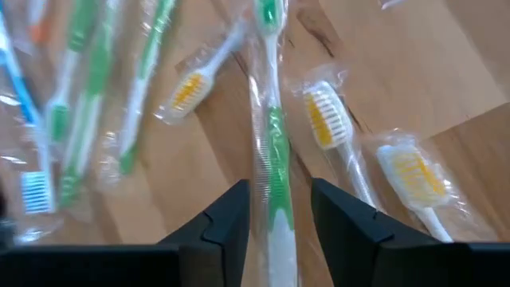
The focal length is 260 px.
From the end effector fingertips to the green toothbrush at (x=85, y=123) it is 14.0 cm.
